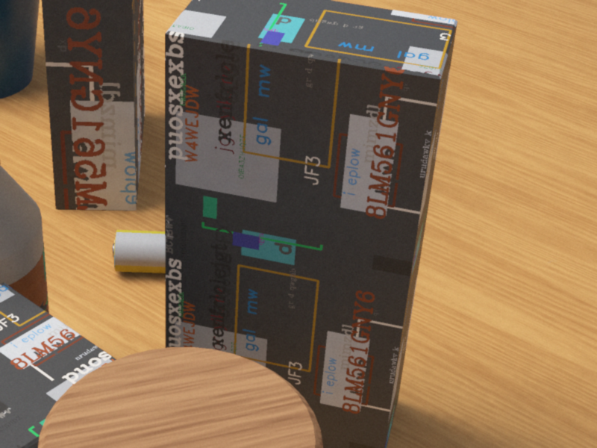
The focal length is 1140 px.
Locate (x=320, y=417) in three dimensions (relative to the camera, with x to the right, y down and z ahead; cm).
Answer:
(0.8, 6.8, 40.2)

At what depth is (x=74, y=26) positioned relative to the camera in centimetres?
48.4

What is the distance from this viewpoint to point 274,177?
35.1 cm

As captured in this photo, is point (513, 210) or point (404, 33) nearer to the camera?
point (404, 33)

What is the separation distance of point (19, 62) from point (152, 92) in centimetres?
7.4

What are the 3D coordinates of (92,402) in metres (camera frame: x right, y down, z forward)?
(-0.050, 0.043, 0.277)

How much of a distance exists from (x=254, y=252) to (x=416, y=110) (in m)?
0.076

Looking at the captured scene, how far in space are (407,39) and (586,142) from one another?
31.1cm

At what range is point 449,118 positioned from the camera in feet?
2.086

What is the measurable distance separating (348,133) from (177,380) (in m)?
0.095

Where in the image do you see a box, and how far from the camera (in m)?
(303, 193), 0.352 m

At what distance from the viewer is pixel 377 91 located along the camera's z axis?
32.7 centimetres

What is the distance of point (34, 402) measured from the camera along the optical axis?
32.9cm

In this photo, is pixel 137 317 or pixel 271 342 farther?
pixel 137 317

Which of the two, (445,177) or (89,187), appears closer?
(89,187)

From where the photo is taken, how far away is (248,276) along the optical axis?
1.231 feet

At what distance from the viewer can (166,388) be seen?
11.11 inches

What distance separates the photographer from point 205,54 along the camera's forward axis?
33.3cm
